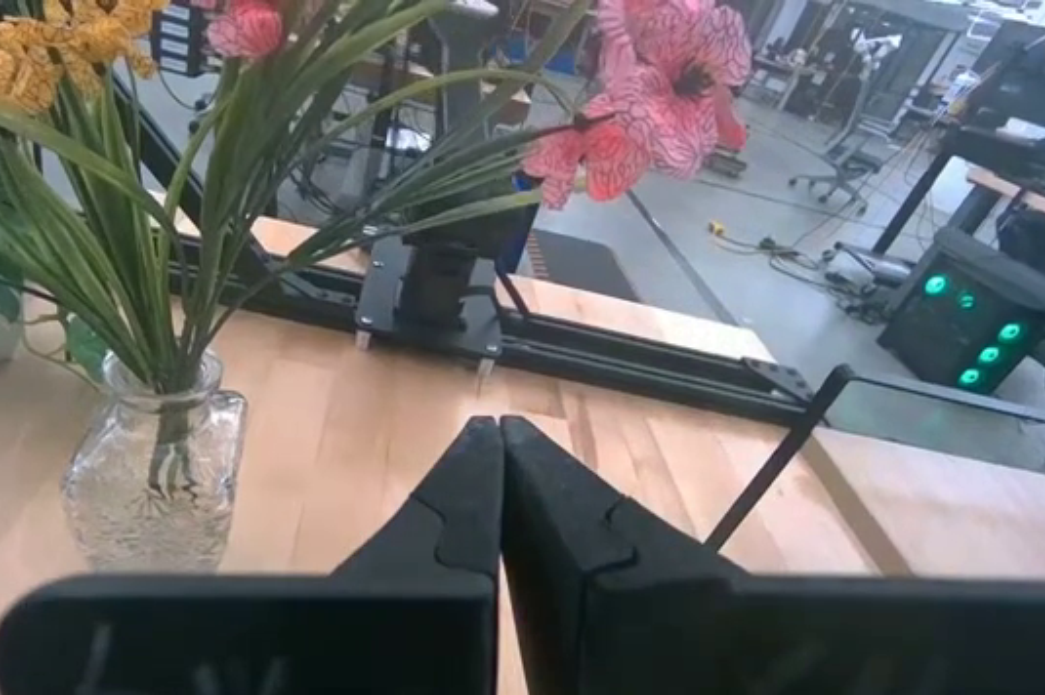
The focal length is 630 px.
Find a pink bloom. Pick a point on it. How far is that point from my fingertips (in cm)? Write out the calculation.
Where the fingertips would meet: at (494, 456), depth ≈ 10.9 cm
Pink bloom: at (245, 32), depth ≈ 14.0 cm
Forward = object depth − fingertip depth = 14.0 − 10.9 = 3.1 cm
Right of the fingertips ≈ -5.2 cm
Down from the fingertips ≈ -8.9 cm
Distance = √(forward² + right² + down²) = √(3.1² + (-5.2)² + (-8.9)²) = 10.8 cm
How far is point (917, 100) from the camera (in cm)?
367.9
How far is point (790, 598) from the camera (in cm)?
3.5
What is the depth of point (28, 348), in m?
0.43
